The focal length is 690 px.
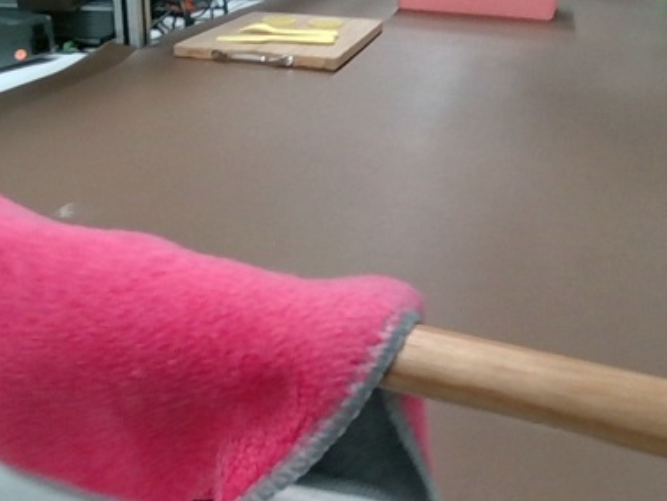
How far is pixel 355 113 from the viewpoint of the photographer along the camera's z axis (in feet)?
2.52

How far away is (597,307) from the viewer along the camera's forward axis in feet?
1.38

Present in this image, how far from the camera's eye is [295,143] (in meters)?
0.66

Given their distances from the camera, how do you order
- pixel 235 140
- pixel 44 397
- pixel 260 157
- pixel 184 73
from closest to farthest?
pixel 44 397, pixel 260 157, pixel 235 140, pixel 184 73

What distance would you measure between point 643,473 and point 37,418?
252 mm

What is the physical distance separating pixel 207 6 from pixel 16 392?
130.3cm

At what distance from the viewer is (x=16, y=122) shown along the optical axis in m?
0.69

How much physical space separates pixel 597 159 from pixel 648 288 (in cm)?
25.0

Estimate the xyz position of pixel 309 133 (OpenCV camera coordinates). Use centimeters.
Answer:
(-2.5, -11.7, 69.5)

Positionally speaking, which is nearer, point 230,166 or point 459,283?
point 459,283

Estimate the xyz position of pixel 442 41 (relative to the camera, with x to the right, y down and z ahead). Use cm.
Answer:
(17.7, -34.7, 117.9)

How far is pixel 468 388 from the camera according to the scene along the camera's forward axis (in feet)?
0.45

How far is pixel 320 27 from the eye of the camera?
1087 mm

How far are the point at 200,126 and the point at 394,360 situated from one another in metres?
0.60

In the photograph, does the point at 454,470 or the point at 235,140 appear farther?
the point at 235,140

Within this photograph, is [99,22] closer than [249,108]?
No

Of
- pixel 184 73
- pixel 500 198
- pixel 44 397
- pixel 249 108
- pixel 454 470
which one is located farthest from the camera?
pixel 184 73

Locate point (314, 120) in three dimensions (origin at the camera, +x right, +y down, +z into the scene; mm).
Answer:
(-21, -137, 734)

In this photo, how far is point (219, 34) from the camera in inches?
40.73

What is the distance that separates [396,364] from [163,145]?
0.55 m

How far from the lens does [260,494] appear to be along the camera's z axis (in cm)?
14.0

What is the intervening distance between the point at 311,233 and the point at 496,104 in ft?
1.41

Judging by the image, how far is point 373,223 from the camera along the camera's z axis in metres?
0.51
